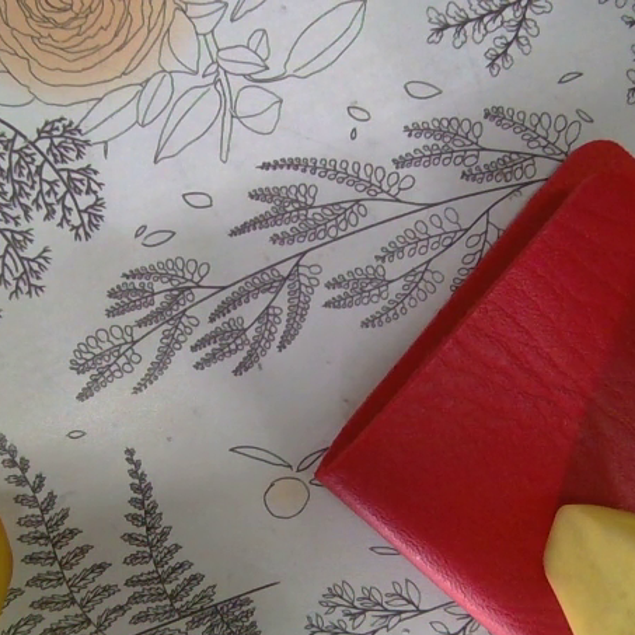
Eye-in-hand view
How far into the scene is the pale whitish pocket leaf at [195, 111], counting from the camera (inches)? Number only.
4.0

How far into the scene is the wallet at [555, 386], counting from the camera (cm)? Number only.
9.0

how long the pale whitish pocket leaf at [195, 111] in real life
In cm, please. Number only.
1.6

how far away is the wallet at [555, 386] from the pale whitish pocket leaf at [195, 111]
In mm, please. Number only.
81

